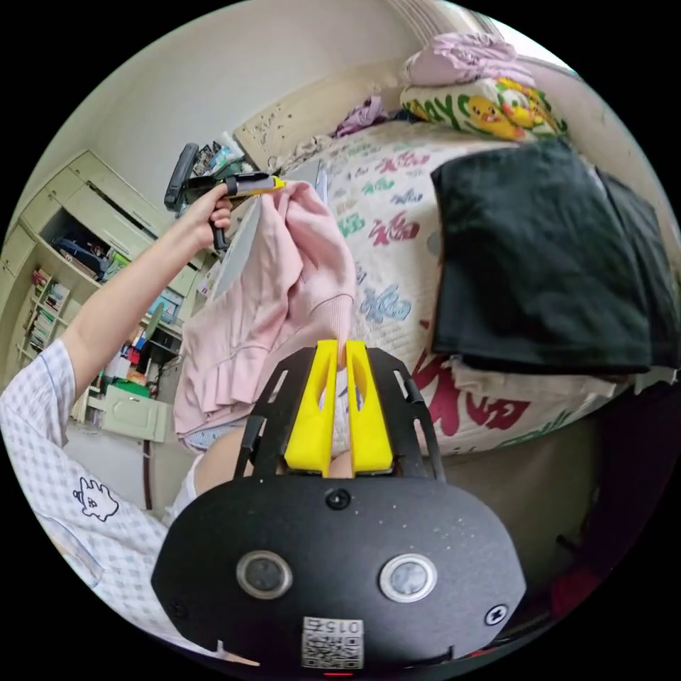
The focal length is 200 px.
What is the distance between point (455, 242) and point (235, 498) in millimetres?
336

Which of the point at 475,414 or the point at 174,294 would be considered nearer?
the point at 475,414

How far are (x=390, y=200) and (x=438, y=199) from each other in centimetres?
20.9

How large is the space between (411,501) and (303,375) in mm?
68

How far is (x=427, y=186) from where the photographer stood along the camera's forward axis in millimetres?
403

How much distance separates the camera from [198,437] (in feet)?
1.287

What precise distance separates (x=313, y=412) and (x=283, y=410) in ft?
0.039

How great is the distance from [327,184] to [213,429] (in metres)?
0.925

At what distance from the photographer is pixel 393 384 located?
8.8cm

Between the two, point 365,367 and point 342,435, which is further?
point 342,435

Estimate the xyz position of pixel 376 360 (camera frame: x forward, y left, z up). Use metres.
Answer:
(0.103, -0.018, -0.008)

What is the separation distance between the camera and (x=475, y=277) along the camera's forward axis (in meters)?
0.212

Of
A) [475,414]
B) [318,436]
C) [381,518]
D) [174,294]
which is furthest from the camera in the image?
[174,294]

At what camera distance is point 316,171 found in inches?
32.69

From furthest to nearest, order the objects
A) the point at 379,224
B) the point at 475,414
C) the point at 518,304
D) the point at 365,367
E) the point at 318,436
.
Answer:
1. the point at 379,224
2. the point at 475,414
3. the point at 518,304
4. the point at 365,367
5. the point at 318,436

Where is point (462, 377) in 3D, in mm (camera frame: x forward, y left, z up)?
(225, -153, -40)

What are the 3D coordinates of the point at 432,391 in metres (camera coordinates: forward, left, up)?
(0.251, -0.123, -0.062)

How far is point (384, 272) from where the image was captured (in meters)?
0.358

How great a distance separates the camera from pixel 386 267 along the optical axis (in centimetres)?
35.9

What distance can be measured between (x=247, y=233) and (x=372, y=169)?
0.614 meters

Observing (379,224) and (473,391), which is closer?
(473,391)

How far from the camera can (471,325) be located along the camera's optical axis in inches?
8.01

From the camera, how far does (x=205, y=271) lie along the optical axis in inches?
85.18
